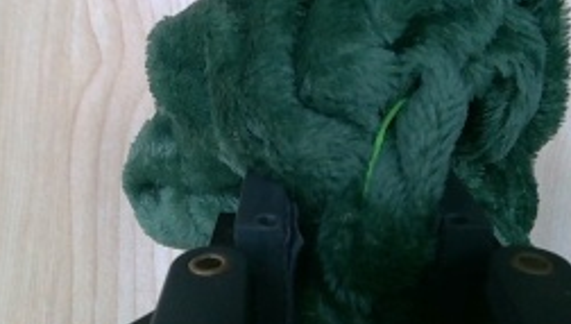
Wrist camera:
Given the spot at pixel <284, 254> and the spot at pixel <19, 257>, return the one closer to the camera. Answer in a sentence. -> When the spot at pixel <284, 254> and the spot at pixel <19, 257> are compared by distance to the camera, the closer is the spot at pixel <284, 254>.
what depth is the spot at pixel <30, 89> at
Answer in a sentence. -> The depth at the spot at pixel <30, 89> is 22.7 centimeters.
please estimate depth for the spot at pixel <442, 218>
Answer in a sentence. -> The spot at pixel <442, 218> appears at a camera distance of 7.6 centimeters.
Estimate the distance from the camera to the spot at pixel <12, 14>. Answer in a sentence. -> Looking through the camera, the spot at pixel <12, 14> is about 22.8 centimeters away.
